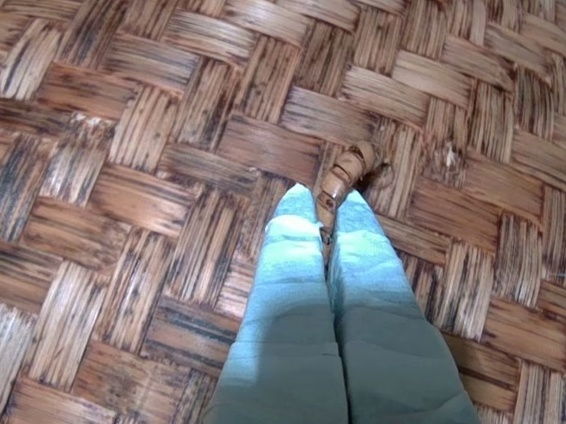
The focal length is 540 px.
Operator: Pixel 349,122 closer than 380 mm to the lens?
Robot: yes
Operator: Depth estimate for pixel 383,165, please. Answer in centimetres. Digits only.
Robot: 15.5
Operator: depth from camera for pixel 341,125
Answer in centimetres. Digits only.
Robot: 15.8
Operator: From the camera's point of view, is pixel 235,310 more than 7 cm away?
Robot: yes
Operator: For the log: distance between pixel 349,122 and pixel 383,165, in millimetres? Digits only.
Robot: 16
